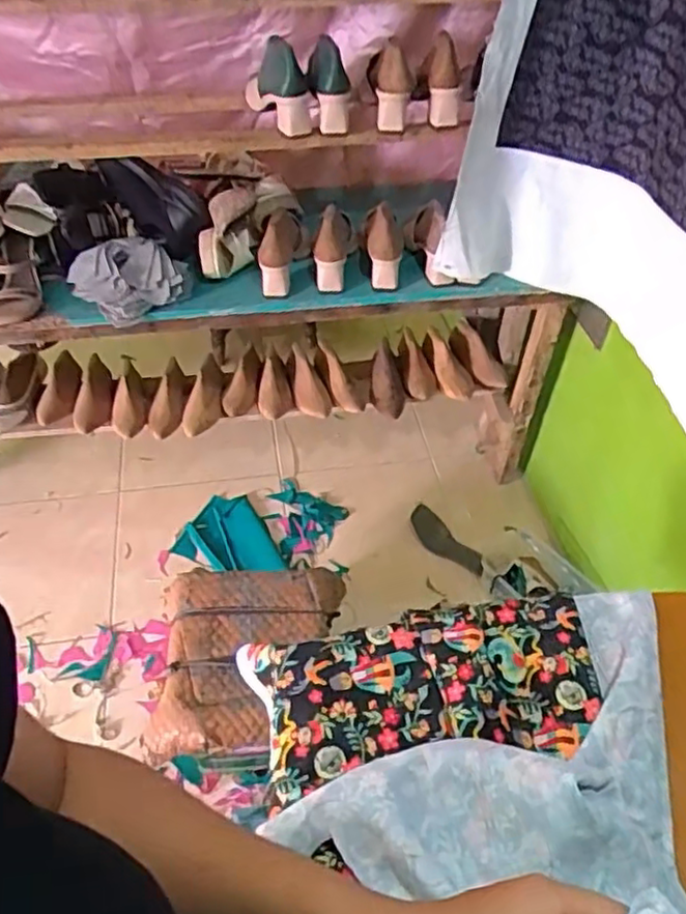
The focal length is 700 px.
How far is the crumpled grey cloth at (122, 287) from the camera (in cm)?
121.9
